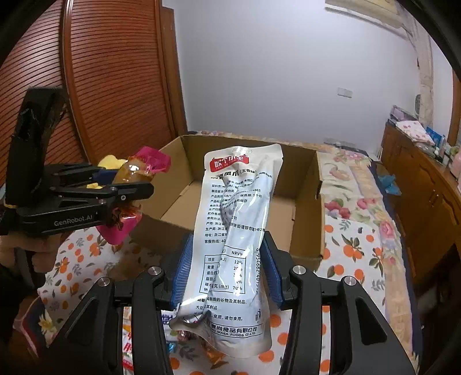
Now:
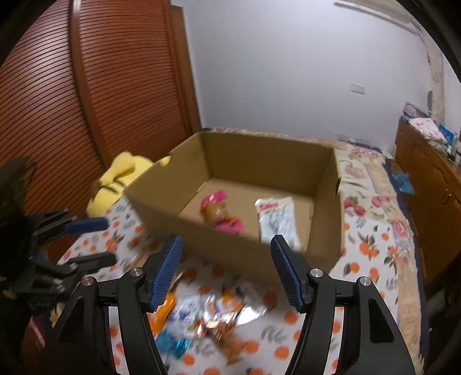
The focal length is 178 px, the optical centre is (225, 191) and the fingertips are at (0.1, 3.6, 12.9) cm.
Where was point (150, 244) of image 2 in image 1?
[133, 248]
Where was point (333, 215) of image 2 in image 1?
[315, 217]
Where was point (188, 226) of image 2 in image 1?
[172, 229]
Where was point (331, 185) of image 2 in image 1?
[313, 187]
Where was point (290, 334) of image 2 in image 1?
[274, 337]
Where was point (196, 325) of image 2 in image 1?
[179, 329]
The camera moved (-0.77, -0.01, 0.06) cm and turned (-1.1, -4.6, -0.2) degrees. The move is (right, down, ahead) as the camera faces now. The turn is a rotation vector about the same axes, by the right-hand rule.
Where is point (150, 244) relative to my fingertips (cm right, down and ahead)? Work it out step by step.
Same point in image 1: (133, 248)
Lens distortion: too large to triangulate
Depth ≈ 31.7 cm
Right of the camera ≈ -15.0 cm
Down from the camera ≈ 10.5 cm
From the fingertips = (right, down, depth) - fingertips = (-15.0, 10.5, 31.7) - (0.1, 3.6, 12.9) = (-15.1, 6.9, 18.8) cm
Between the fingers? no
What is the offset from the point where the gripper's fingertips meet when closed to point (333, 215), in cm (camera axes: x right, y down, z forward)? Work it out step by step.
Same point in image 1: (315, 217)
Lens distortion: too large to triangulate
Depth ≈ 19.4 cm
Right of the camera ≈ 13.7 cm
Down from the camera ≈ 3.1 cm
From the fingertips = (right, down, depth) - fingertips = (13.7, 3.1, 19.4) - (0.1, 3.6, 12.9) = (13.6, -0.5, 6.5) cm
Between the fingers? no
